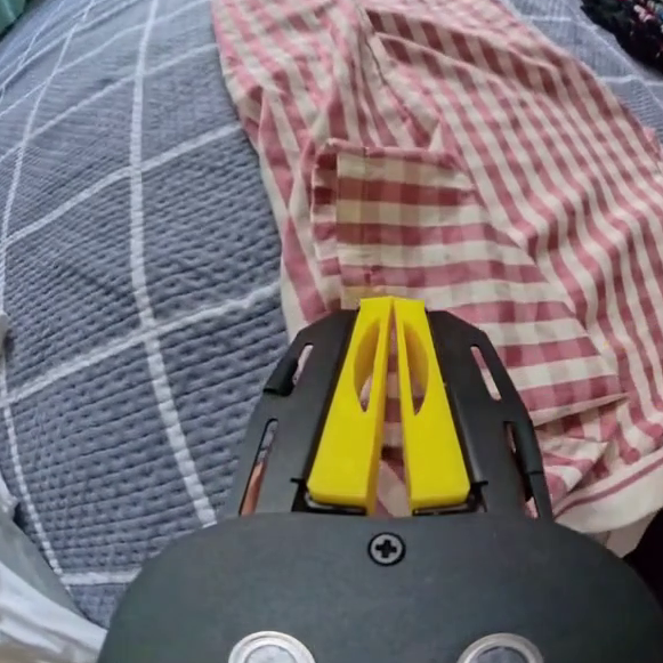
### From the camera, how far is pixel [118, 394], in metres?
Approximately 0.195 metres.

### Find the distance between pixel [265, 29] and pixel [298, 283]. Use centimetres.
Approximately 29.3 centimetres.

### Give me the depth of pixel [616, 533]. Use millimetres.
Approximately 166 millimetres.

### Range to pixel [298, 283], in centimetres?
Approximately 18.4 centimetres.

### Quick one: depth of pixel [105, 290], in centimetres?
Approximately 21.2 centimetres.

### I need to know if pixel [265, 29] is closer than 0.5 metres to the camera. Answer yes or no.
Yes.

